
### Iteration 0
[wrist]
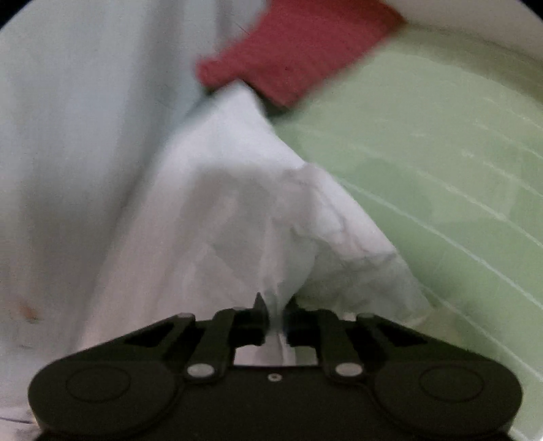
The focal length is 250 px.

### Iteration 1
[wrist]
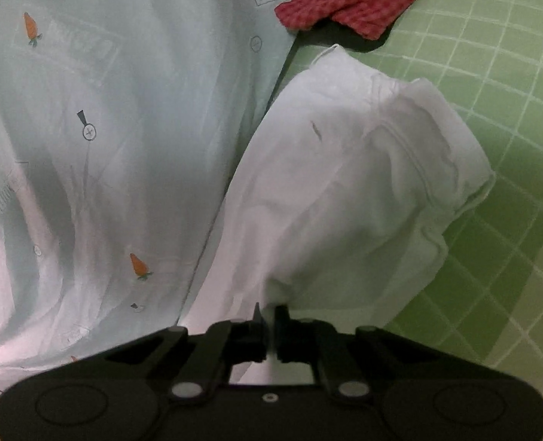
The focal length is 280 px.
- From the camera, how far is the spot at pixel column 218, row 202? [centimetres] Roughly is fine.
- Approx. 53 centimetres
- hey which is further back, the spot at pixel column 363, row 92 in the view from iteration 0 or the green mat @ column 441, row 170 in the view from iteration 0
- The spot at pixel column 363, row 92 in the view from iteration 0
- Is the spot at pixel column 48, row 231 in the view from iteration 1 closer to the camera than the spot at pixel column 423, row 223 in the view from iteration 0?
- No
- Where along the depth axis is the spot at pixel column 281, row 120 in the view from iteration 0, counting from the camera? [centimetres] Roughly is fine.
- Approx. 30 centimetres
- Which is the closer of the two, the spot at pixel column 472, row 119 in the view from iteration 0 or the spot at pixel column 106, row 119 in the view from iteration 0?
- The spot at pixel column 472, row 119 in the view from iteration 0
